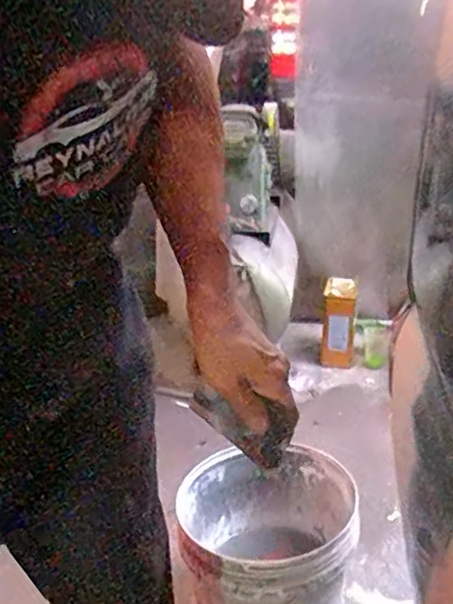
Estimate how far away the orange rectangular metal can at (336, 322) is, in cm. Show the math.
Edges: (341, 277), (335, 368)
Real size ≈ 28.9 cm
Apparent size = √((341 − 335)² + (368 − 277)²) = 91 px
Focal length ≈ 620 px
Distance from the camera = focal length × real size / apparent size = 620 × 28.9 / 91 = 196.9 cm
